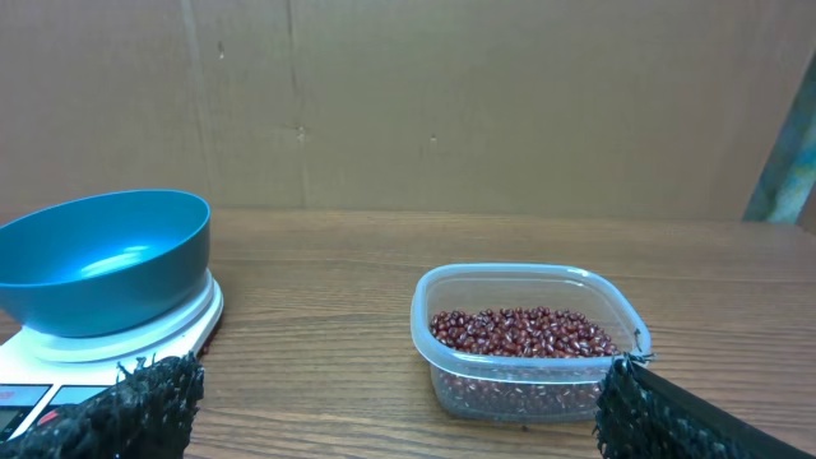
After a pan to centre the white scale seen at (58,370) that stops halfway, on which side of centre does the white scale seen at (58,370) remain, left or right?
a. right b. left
b

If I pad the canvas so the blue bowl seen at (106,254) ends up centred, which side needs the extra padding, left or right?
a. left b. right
a

